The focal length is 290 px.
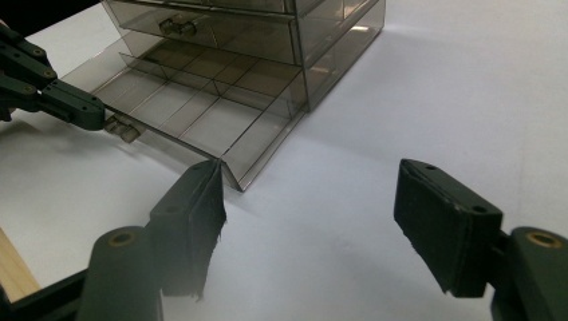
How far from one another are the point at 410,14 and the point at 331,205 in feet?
0.741

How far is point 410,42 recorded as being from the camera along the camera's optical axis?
24.9 cm

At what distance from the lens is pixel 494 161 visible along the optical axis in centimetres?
16.0

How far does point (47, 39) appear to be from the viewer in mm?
417

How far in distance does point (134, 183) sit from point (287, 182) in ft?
0.348

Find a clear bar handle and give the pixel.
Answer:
[177,27]

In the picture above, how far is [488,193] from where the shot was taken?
0.487ft

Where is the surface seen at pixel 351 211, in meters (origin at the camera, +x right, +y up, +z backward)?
(0.036, -0.028, -0.156)

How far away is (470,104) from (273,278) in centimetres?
16.6

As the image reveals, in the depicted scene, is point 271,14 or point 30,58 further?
point 30,58

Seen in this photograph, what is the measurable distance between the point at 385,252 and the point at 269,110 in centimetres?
10.1

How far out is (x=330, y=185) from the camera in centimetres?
16.9

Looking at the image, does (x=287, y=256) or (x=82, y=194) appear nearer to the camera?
(x=287, y=256)

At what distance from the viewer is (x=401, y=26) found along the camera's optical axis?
0.268 meters

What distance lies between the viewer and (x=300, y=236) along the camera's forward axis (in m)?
0.152

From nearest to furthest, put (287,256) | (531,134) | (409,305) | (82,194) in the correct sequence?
1. (409,305)
2. (287,256)
3. (531,134)
4. (82,194)

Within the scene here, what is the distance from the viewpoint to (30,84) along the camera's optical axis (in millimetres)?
201

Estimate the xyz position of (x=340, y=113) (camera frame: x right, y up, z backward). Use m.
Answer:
(0.041, 0.034, -0.207)
